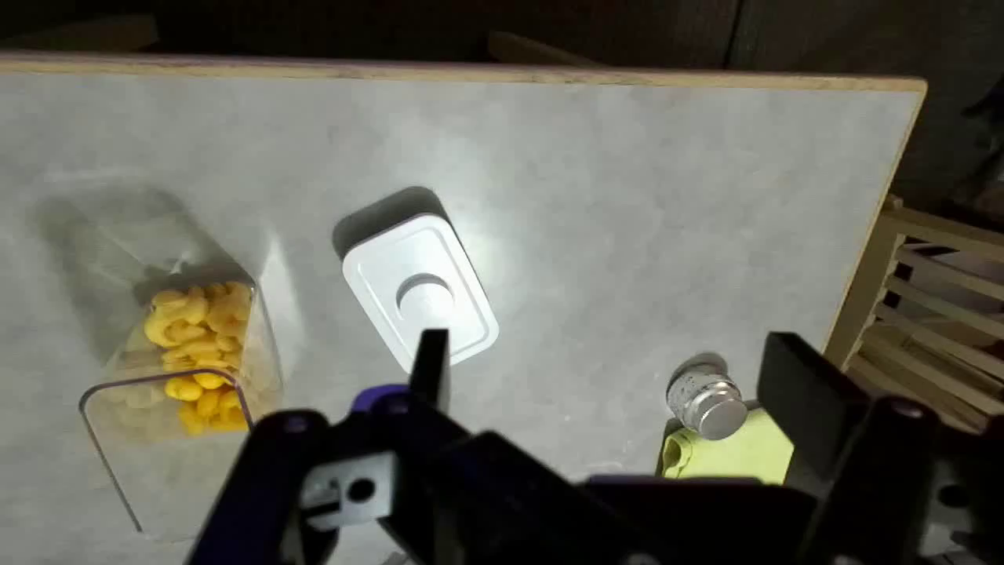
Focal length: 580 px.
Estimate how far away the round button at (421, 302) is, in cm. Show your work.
Actual span ≈ 5.1 cm
Edges: (397, 303), (453, 301)
Span in pixels = √((453 - 397)² + (303 - 301)²) = 56 px
Depth = focal length · actual span / span in pixels = 580 · 5.1 / 56 = 52.8 cm
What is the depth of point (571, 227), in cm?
56.9
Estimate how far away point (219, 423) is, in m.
0.530
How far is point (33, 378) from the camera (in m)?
0.519
